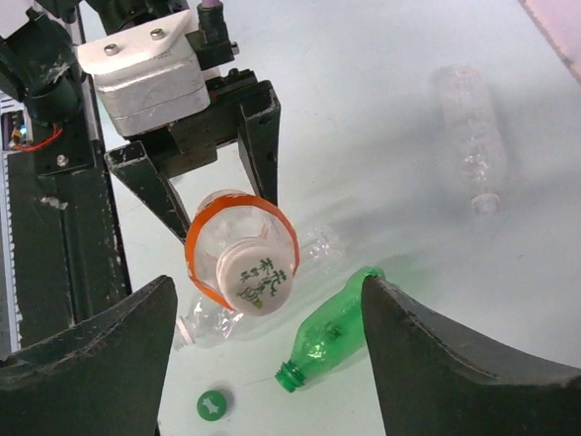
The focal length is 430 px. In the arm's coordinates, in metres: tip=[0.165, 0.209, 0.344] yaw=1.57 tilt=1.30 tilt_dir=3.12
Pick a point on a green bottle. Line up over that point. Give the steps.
Green bottle: at (331, 330)
Spot straight below the gripper: (265, 301)
Offset right in the image: about 0.076 m
Offset up in the image: about 0.041 m (measured parallel to the ground, though from here the point appears below the landing spot)
Image right, in the arm's axes = (cos(yaw), sin(yaw)) = (cos(1.57), sin(1.57)) = (0.001, 1.000)
Image up, in the arm's axes = (-sin(yaw), cos(yaw)) = (-1.000, 0.001)
Move = offset right * image right + offset up * image up = 0.076 * (0.001, 1.000) + 0.041 * (-1.000, 0.001) = (-0.041, 0.076) m
New position = tip + move = (0.165, 0.209) + (-0.041, 0.076) = (0.124, 0.285) m
Distance to move = sqrt((-0.041)^2 + 0.076^2) = 0.086 m
Lined up before the move (within 0.02 m)? 0.086 >= 0.02, so no
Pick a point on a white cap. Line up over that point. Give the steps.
White cap: at (255, 263)
Spot straight below the gripper: (265, 301)
Offset right in the image: about -0.004 m
Offset up in the image: about 0.013 m
Image right, in the arm's axes = (cos(yaw), sin(yaw)) = (cos(1.57), sin(1.57)) = (0.001, 1.000)
Image up, in the arm's axes = (-sin(yaw), cos(yaw)) = (-1.000, 0.001)
Move = offset right * image right + offset up * image up = -0.004 * (0.001, 1.000) + 0.013 * (-1.000, 0.001) = (-0.013, -0.004) m
New position = tip + move = (0.165, 0.209) + (-0.013, -0.004) = (0.152, 0.205) m
Distance to move = sqrt((-0.013)^2 + (-0.004)^2) = 0.014 m
Lined up before the move (within 0.02 m)? 0.014 < 0.02, so yes
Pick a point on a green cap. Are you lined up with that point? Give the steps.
Green cap: at (211, 404)
Spot straight below the gripper: (265, 301)
Offset right in the image: about -0.048 m
Offset up in the image: about -0.030 m
Image right, in the arm's axes = (cos(yaw), sin(yaw)) = (cos(1.57), sin(1.57)) = (0.001, 1.000)
Image up, in the arm's axes = (-sin(yaw), cos(yaw)) = (-1.000, 0.001)
Move = offset right * image right + offset up * image up = -0.048 * (0.001, 1.000) + (-0.030) * (-1.000, 0.001) = (0.030, -0.048) m
New position = tip + move = (0.165, 0.209) + (0.030, -0.048) = (0.195, 0.161) m
Distance to move = sqrt(0.030^2 + (-0.048)^2) = 0.057 m
Lined up (within 0.02 m)? 0.057 >= 0.02, so no
